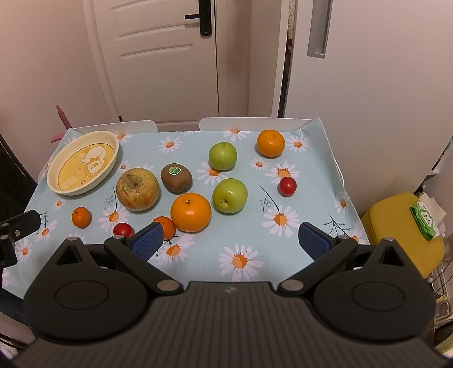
### If the two objects switched spots, which would shift right in the camera's view, the yellow stool at pixel x=389, y=217 or the tomato at pixel x=286, y=185?
the tomato

### In the camera image, which one lacks the other on its left side: the yellow stool at pixel x=389, y=217 or the kiwi at pixel x=177, y=178?
the kiwi

### If both sat the same distance from one lamp, which of the big brownish apple at pixel x=137, y=187 or the tomato at pixel x=286, y=185 would cast the smaller shadow?
the tomato

### Sweeping the gripper from the image's left edge toward its right edge, which object does it meet first, the big brownish apple at pixel x=137, y=187 or the tomato at pixel x=286, y=185?
the big brownish apple

### Along a one-metre shelf, which could you line up fewer of, end to end: the big brownish apple at pixel x=137, y=187 or the tomato at pixel x=286, y=185?
the big brownish apple

